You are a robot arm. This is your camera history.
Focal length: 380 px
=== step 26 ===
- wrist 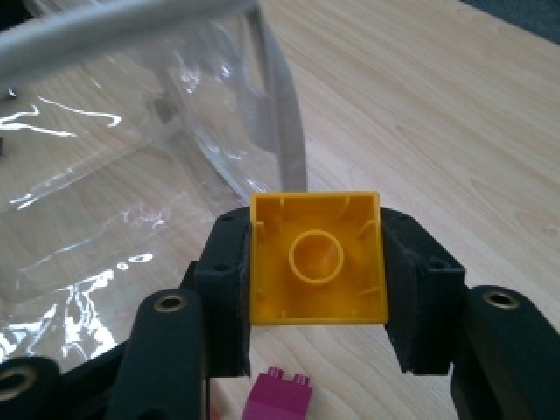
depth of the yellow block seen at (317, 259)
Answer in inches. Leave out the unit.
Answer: 4.0
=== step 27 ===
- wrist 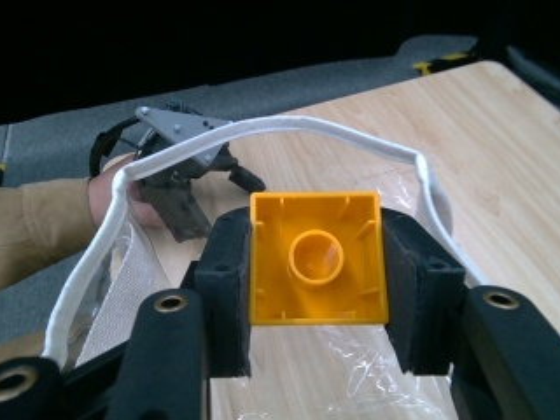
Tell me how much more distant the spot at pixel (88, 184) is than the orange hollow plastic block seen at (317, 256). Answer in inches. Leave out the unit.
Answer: 11.8
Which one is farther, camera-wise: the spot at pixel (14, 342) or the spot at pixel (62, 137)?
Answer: spot at pixel (62, 137)
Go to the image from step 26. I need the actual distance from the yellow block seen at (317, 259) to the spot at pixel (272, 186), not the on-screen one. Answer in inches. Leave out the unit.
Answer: 8.1
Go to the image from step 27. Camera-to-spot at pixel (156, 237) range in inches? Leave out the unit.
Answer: 16.5
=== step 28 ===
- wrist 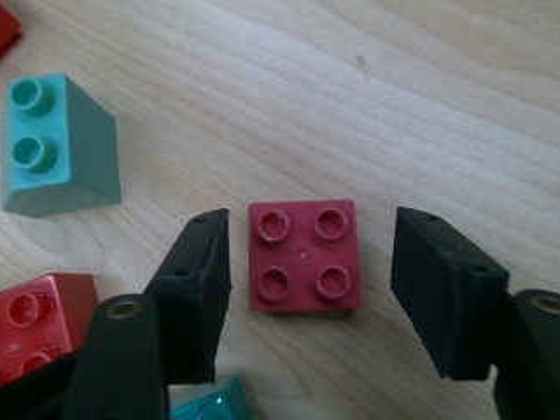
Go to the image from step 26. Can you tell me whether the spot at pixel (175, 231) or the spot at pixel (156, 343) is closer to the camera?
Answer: spot at pixel (156, 343)
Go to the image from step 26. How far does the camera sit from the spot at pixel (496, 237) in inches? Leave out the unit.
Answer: 10.4
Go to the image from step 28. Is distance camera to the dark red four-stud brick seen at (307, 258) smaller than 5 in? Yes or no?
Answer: Yes
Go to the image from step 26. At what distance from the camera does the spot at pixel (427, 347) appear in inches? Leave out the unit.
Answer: 3.0
